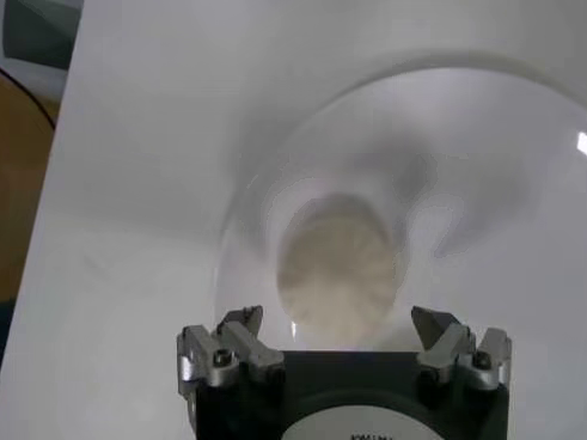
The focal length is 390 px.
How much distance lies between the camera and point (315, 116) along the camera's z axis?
0.248 meters

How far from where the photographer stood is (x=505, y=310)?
263mm

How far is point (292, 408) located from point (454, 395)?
5.8cm

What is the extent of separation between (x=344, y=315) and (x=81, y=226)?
0.196 m

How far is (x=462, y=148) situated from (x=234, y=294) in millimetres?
180

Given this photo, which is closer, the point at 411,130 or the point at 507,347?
the point at 507,347

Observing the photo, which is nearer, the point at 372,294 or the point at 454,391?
the point at 454,391

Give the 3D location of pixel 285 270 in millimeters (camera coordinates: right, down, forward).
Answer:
(-5, 34, 265)

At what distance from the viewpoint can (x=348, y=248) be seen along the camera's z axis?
0.265 metres

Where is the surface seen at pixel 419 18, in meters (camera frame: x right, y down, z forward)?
(0.088, -0.141, 0.268)

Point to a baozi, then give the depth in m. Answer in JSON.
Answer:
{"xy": [340, 269], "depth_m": 0.266}

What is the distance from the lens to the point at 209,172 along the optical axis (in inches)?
11.04

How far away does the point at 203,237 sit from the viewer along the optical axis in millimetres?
282

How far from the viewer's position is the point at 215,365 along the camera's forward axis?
0.472ft

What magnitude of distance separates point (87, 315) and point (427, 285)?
0.792 ft

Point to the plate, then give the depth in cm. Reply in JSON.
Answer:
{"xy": [555, 239], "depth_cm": 25.8}

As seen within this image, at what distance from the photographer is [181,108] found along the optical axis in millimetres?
281

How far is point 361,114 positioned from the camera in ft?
0.819

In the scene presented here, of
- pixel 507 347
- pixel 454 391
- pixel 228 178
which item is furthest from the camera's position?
pixel 228 178
